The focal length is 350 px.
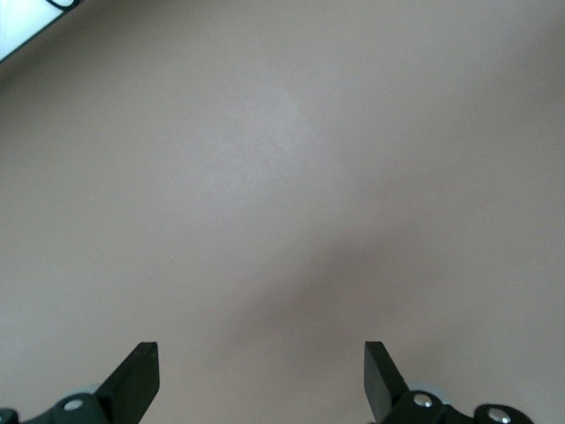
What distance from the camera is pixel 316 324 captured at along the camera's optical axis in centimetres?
50.7

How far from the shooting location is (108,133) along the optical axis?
1.599 feet

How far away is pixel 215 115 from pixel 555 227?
0.509 meters

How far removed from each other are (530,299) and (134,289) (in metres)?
0.575

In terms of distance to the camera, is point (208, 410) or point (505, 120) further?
point (208, 410)

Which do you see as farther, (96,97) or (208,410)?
(208,410)

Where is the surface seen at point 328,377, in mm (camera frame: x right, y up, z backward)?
(69, -245, -512)

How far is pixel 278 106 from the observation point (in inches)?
19.07

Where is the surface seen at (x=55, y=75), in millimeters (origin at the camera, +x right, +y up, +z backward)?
(-312, 188, -480)

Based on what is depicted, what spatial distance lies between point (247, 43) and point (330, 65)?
11.7cm

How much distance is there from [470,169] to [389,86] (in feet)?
0.536

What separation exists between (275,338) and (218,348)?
8.5 centimetres

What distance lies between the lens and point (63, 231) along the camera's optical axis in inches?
19.61

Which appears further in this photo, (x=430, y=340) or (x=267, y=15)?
(x=430, y=340)

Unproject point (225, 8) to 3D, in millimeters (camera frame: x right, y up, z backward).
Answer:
(-78, 276, -474)

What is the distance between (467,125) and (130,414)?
20.30 inches

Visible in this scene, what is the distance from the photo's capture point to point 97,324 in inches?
20.00

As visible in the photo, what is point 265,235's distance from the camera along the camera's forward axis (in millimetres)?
498

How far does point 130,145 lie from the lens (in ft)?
1.603

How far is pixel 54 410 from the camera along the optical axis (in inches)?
3.93

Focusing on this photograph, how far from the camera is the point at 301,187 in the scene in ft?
1.616
